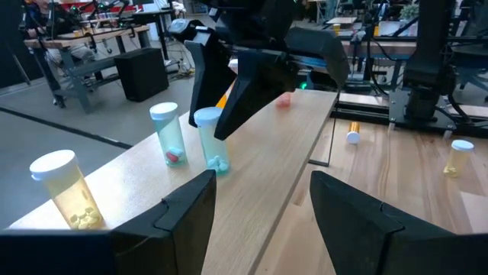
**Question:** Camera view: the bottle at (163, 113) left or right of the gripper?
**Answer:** Left

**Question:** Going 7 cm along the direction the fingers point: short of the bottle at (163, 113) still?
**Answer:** Yes

